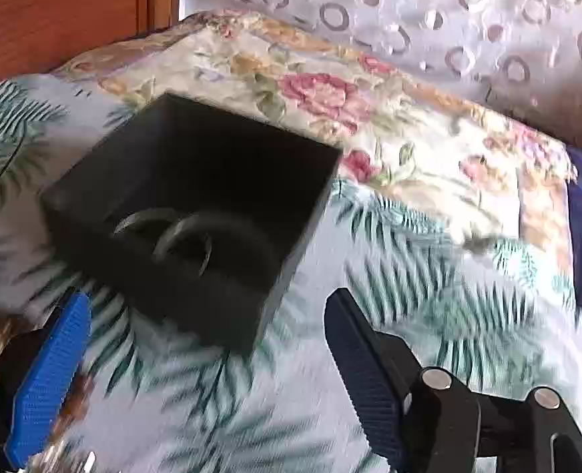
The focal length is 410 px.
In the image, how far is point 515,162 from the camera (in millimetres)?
1001

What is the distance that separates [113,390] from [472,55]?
2006 mm

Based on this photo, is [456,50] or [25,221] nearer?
[25,221]

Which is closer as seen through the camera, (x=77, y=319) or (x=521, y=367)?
(x=77, y=319)

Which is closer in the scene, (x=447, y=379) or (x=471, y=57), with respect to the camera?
(x=447, y=379)

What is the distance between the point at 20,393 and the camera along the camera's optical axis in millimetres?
64

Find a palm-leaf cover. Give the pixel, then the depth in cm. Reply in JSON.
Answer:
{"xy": [444, 343], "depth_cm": 23.3}

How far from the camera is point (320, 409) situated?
194 mm

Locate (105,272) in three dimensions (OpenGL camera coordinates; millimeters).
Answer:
(-95, -20, -197)

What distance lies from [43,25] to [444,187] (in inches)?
41.55

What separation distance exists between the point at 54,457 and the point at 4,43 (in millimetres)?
993

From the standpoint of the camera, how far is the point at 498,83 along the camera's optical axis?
1.710 meters

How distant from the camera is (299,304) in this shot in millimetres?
235

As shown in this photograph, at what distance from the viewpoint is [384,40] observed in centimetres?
181.1

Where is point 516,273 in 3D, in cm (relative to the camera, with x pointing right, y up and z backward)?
(40.4, -7.3, -65.2)

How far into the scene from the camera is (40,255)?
0.218 metres

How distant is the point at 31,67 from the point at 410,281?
1054mm

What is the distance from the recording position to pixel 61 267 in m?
0.216
